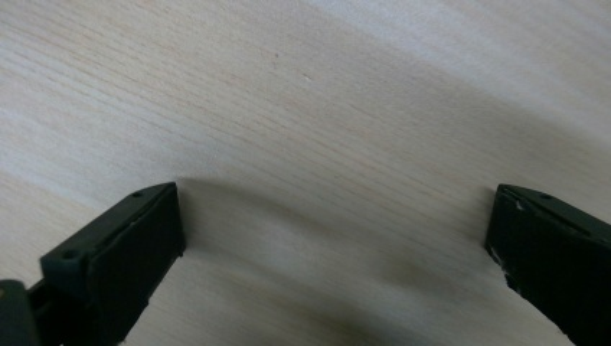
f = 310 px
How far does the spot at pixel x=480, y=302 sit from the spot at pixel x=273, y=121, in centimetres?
8.8 centimetres
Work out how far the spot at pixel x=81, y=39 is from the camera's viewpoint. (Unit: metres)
0.091 metres
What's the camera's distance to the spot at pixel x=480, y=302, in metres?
0.101 metres
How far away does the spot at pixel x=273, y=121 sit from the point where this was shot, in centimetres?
9.4 centimetres
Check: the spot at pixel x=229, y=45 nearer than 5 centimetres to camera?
nope
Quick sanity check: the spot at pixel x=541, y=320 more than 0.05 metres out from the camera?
yep
